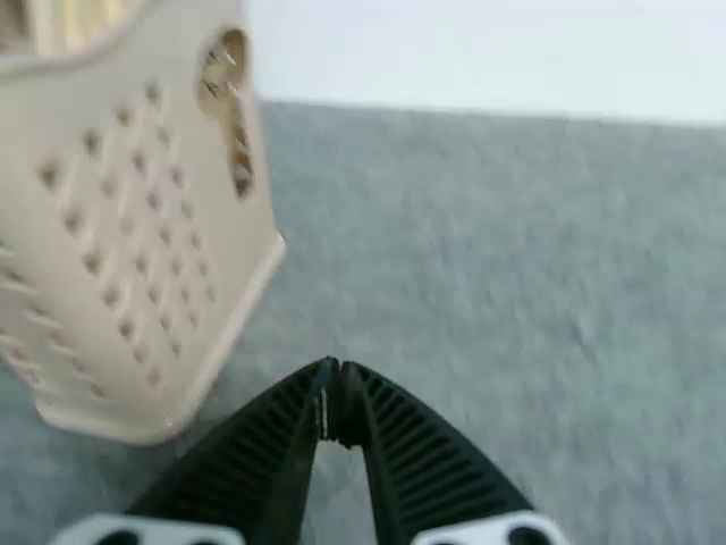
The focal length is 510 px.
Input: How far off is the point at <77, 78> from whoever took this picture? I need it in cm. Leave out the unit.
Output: 13.1
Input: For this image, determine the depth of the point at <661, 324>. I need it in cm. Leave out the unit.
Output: 25.4
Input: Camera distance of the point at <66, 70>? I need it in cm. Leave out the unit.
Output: 12.8
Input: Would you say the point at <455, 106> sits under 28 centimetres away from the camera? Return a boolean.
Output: false
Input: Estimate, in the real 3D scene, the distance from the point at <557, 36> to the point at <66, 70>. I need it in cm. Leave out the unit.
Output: 35.7
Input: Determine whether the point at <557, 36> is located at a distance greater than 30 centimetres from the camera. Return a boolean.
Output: true
